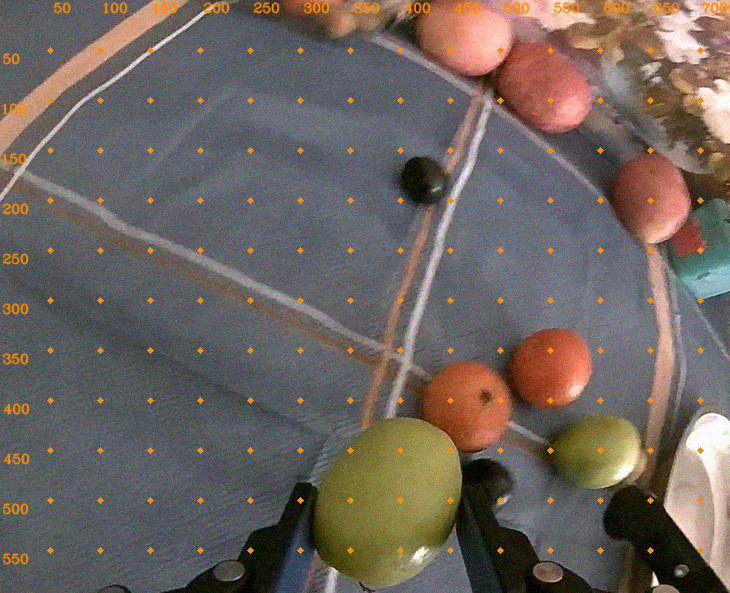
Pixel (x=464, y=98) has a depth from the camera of 27 centimeters.
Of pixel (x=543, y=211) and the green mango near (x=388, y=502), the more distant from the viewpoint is pixel (x=543, y=211).
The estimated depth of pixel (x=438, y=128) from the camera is 24 centimeters.
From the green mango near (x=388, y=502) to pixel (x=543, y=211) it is 22 centimeters.
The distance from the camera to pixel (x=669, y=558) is 9 centimeters.
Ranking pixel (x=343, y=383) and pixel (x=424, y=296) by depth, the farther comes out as pixel (x=424, y=296).
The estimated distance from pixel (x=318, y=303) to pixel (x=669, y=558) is 17 centimeters.
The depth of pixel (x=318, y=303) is 16 centimeters.
